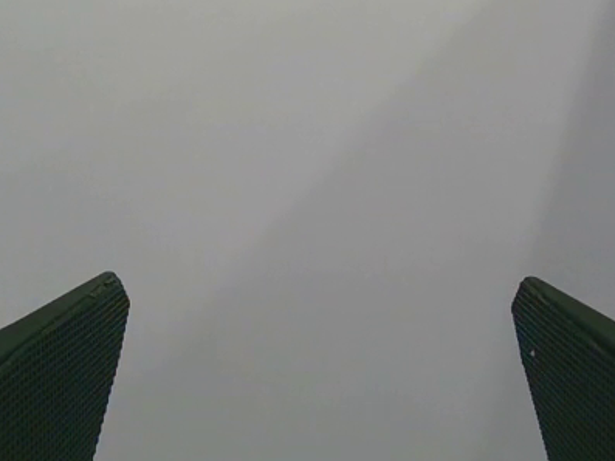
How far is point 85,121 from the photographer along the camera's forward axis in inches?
22.61

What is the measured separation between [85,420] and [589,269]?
78.4 cm

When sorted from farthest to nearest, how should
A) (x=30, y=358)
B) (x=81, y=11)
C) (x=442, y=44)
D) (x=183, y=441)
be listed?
(x=442, y=44) > (x=183, y=441) > (x=81, y=11) > (x=30, y=358)

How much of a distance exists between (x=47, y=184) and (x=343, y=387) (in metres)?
0.349

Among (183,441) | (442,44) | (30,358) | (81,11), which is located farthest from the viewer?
(442,44)

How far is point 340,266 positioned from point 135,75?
26.9 cm

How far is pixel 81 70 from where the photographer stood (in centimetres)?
56.9

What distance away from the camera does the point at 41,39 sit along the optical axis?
21.89 inches

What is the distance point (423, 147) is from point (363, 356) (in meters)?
0.228

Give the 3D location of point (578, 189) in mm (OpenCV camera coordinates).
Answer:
(326, -50, 786)

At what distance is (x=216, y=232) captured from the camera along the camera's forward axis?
2.055 ft

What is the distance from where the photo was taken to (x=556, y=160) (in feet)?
2.521

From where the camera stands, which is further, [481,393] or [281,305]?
[481,393]

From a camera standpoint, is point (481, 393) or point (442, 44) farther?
point (481, 393)

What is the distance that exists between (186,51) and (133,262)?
19.5 cm

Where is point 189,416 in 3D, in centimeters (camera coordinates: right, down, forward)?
(-11.0, 17.4, 63.5)

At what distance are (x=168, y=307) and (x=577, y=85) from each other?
52.9cm

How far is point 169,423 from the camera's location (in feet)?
2.061

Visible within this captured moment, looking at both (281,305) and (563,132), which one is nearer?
(281,305)

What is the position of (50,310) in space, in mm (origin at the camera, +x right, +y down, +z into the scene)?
(-45, 14, 120)

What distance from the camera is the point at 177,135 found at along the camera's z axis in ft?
1.982

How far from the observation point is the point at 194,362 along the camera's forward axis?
2.073 ft

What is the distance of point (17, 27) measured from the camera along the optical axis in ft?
1.801
